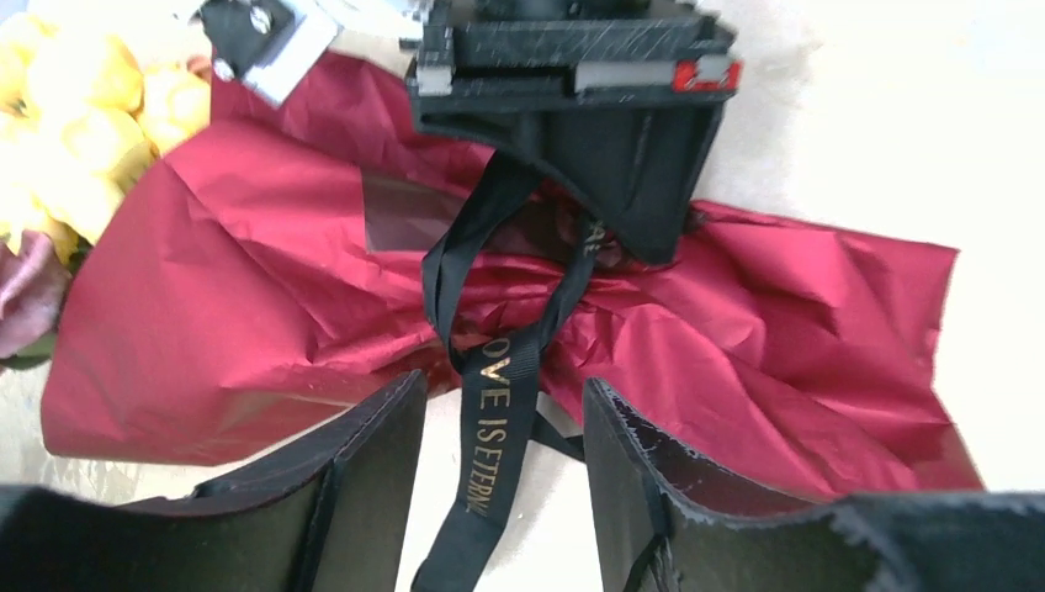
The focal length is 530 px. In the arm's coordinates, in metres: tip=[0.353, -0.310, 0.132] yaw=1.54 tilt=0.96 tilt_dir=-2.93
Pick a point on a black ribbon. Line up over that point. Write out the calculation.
Black ribbon: pixel (487, 493)
Going straight down, the gripper lands at: (538, 379)
Offset right in the picture ≈ -0.027 m
Offset up in the picture ≈ -0.046 m
Picture right, in the arm's axes = (cos(yaw), sin(yaw)) = (cos(1.54), sin(1.54)) = (0.031, 1.000)
Picture up, in the arm's axes = (-sin(yaw), cos(yaw)) = (-1.000, 0.031)
Move = offset right × picture right + offset up × picture up = -0.027 × (0.031, 1.000) + (-0.046) × (-1.000, 0.031) = (0.045, -0.028) m
Goal = tip + move = (0.353, -0.310) + (0.045, -0.028) = (0.398, -0.338) m
Distance to move = √(0.045² + (-0.028)²) = 0.053 m
Already lined up (within 0.02 m)? 0.053 ≥ 0.02, so no
